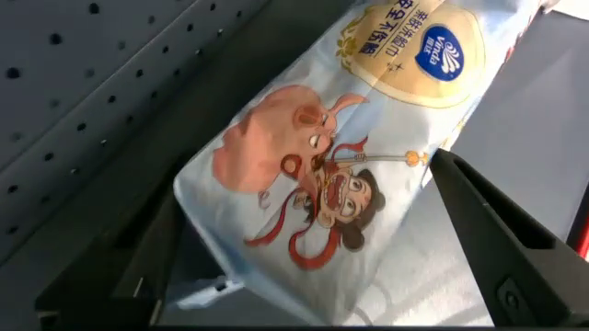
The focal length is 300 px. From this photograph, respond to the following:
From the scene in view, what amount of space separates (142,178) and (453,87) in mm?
197

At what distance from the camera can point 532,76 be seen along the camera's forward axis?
0.773ft

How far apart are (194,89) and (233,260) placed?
0.178m

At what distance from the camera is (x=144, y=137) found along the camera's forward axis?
222 millimetres

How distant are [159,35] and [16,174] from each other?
0.115 m

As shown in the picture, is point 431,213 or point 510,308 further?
point 431,213

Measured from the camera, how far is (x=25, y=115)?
0.156m

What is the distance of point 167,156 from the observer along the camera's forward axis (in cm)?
22.0

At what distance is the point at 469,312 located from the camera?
17.5 cm

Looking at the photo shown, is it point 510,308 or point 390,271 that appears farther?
point 390,271

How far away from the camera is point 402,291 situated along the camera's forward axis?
183 millimetres

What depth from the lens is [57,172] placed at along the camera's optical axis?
0.188 meters

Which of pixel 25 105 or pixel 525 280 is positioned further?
pixel 25 105

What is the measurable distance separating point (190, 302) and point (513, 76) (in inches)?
11.28

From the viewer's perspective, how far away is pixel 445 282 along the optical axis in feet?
0.600

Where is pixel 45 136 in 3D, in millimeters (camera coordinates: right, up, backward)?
(-139, 19, -171)

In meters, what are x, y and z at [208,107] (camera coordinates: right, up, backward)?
(-0.065, 0.048, -0.234)
